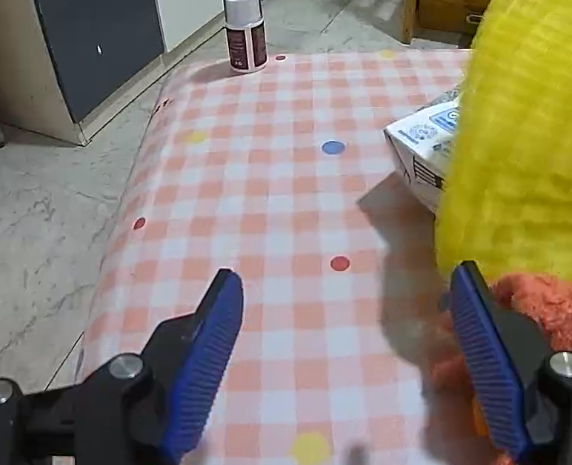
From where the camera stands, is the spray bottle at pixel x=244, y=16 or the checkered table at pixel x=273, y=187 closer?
the checkered table
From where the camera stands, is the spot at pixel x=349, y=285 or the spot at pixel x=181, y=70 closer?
the spot at pixel x=349, y=285
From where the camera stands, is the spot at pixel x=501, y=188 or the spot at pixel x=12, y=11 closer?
the spot at pixel x=501, y=188
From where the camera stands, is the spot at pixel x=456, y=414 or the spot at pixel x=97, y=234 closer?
the spot at pixel x=456, y=414
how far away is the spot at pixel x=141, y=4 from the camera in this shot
approx. 41.4 inches
